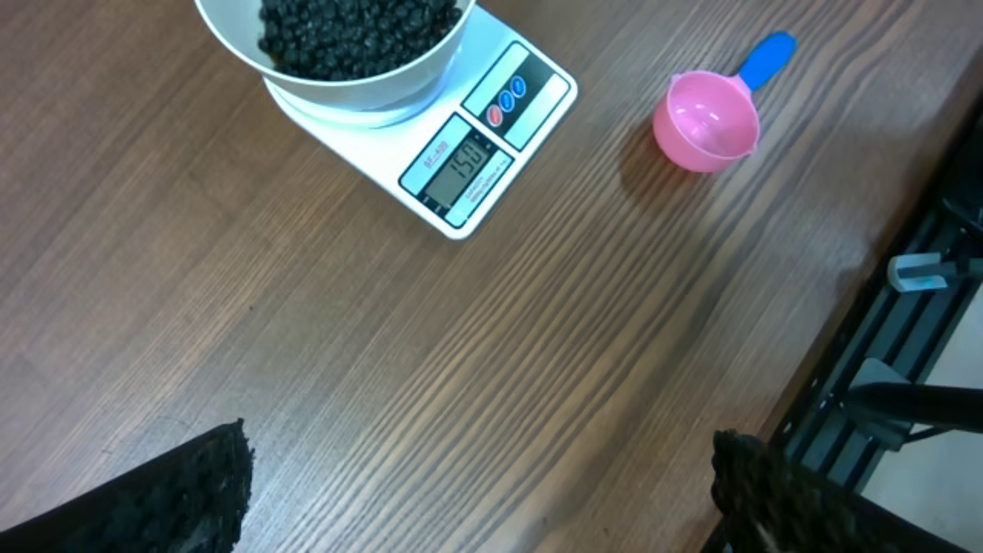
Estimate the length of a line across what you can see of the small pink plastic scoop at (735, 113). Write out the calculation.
Physical size ≈ 6.0 cm
Endpoints: (719, 75), (752, 151)
Size in the image = √((752 - 719)² + (151 - 75)²) = 83 px
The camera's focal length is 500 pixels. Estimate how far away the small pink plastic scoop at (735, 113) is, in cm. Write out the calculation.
Distance from the camera = focal length × physical size / size in the image = 500 × 6.0 / 83 = 36.1 cm
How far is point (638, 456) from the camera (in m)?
0.347
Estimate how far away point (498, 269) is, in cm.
36.1
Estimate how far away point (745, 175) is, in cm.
38.2
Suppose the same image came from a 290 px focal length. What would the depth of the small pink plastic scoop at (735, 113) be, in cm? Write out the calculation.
Distance from the camera = focal length × physical size / size in the image = 290 × 6.0 / 83 = 21.0 cm
